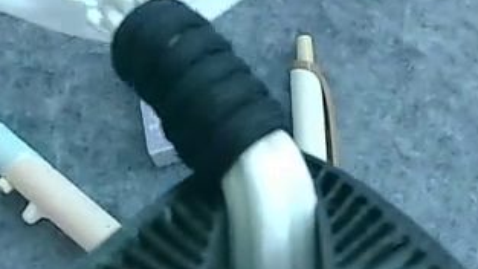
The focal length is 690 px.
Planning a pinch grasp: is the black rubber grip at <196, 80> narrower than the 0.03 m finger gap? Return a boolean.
true

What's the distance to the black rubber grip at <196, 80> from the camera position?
0.109 m

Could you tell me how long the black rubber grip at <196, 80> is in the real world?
0.029 m

